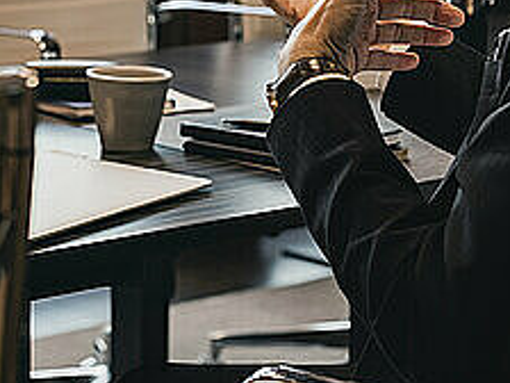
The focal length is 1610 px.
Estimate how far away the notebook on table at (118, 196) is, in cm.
162.3
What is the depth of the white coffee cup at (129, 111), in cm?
181.3
